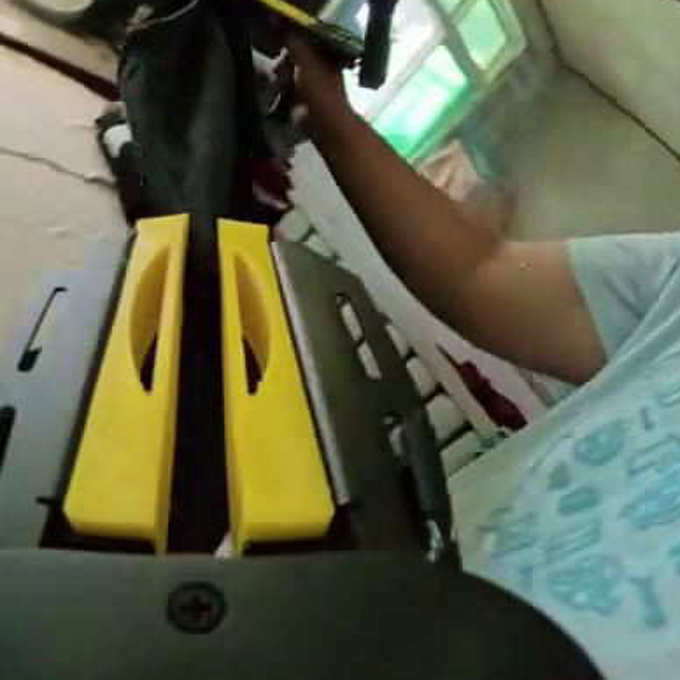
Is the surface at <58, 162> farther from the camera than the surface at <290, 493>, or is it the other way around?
The surface at <58, 162>
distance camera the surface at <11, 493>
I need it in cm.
5.9cm
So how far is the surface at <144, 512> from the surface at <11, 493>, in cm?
2.0cm
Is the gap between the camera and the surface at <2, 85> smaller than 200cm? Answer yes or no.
Yes
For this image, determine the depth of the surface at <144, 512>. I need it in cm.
6.4cm
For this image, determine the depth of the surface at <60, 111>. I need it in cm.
95.7cm
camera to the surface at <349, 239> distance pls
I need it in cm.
169.7cm
